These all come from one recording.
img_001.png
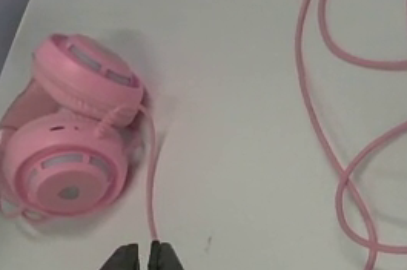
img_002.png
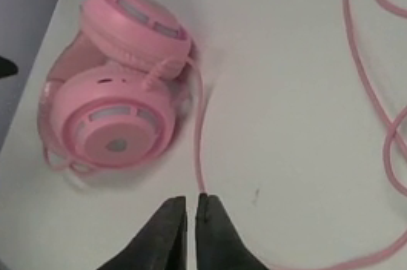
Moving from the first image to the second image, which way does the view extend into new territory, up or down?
down
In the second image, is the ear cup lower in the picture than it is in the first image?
no
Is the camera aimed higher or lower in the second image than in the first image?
lower
